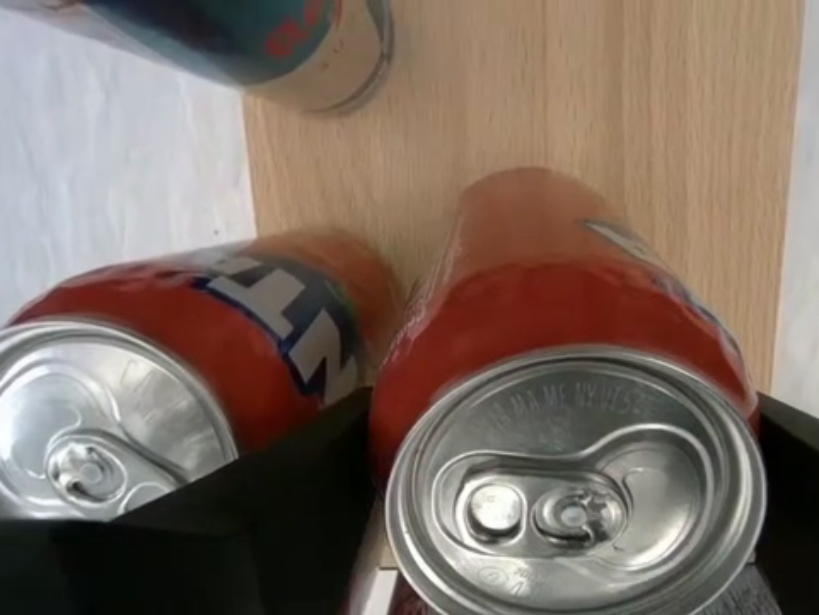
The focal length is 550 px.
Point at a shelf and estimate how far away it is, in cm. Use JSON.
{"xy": [688, 154], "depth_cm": 19.5}
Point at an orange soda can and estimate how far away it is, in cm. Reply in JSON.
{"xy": [562, 446], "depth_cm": 7.4}
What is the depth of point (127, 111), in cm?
23.6
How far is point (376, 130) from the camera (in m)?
0.194
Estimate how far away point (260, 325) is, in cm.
10.0
